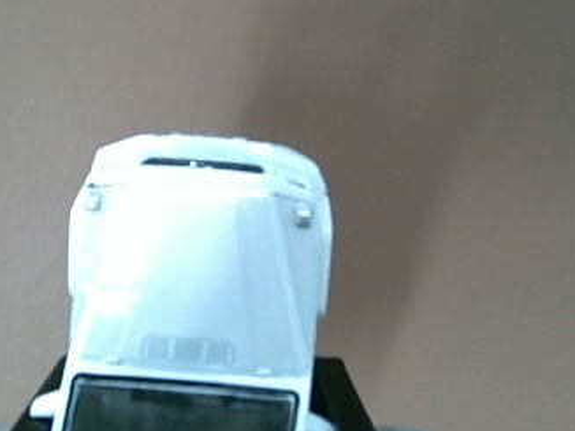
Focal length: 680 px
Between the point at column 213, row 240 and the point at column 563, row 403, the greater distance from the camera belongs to the point at column 563, row 403.
